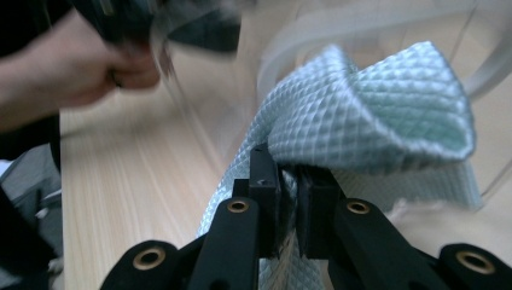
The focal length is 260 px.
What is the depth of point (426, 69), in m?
0.069
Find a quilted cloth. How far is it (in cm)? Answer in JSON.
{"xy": [373, 123], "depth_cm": 6.7}
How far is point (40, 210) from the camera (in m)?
1.121
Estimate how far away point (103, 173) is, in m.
0.255
